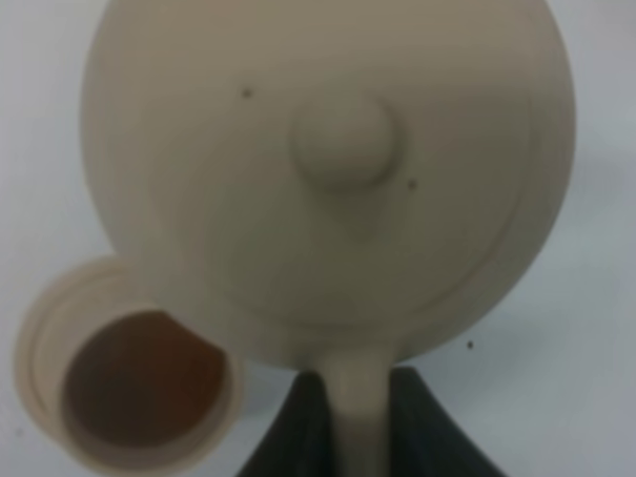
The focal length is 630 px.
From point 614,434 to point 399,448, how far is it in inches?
10.63

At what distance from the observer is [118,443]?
0.19 meters

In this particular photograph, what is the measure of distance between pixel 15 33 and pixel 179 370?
118mm

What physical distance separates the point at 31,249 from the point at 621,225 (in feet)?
0.82

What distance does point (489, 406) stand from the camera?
290 mm

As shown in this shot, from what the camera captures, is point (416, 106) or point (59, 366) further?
point (59, 366)

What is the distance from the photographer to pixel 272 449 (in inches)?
3.49

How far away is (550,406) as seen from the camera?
0.30 meters

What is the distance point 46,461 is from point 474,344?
0.18 meters

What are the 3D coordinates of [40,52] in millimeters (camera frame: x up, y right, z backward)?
(59, -88, -204)

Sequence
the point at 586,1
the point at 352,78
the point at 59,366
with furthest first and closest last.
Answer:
1. the point at 586,1
2. the point at 59,366
3. the point at 352,78

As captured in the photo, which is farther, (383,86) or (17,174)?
(17,174)

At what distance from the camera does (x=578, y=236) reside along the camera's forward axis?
0.29 m

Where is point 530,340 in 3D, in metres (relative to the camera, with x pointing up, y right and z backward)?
(-0.047, 0.098, -0.294)

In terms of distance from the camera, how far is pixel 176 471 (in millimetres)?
190

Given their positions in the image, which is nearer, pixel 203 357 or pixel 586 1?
pixel 203 357

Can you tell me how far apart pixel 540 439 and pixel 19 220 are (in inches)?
9.70

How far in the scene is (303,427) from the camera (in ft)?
0.31

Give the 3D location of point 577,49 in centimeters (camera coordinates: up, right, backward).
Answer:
(8.0, 11.1, -27.2)

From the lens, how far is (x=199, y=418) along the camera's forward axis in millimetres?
203

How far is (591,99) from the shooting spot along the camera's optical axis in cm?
27.8

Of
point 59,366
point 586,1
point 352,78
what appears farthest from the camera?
point 586,1

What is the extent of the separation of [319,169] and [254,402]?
0.11 metres
